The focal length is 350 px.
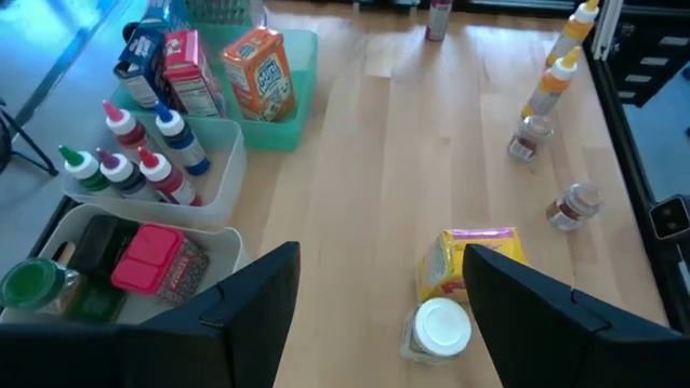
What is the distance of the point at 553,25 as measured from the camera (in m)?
0.640

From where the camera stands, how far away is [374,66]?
1.924 feet

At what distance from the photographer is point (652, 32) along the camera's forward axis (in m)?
0.641

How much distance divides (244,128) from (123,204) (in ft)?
0.546

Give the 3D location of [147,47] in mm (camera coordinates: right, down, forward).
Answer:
(-236, -176, 419)

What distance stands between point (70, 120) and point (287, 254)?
6.782 feet

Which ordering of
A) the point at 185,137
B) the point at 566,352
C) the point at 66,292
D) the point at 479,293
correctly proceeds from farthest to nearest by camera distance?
the point at 185,137
the point at 66,292
the point at 479,293
the point at 566,352

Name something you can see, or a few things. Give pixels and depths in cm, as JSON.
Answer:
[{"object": "red box", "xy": [150, 258], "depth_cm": 33.4}, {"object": "white-capped jar", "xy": [441, 328], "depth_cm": 27.9}, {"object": "yellow box", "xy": [447, 268], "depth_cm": 29.2}, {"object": "green tray", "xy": [282, 135], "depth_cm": 46.6}]

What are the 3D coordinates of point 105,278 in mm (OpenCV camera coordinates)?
(-236, 83, 343)

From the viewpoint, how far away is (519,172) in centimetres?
47.9

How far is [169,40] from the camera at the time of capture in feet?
1.401

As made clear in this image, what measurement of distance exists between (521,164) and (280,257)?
0.477 m

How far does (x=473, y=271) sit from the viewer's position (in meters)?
0.099

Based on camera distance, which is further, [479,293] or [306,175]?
[306,175]

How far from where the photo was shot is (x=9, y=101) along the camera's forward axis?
5.701ft

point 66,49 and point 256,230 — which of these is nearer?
point 256,230

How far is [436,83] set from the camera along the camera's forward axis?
1.853ft

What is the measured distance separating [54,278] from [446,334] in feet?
1.097
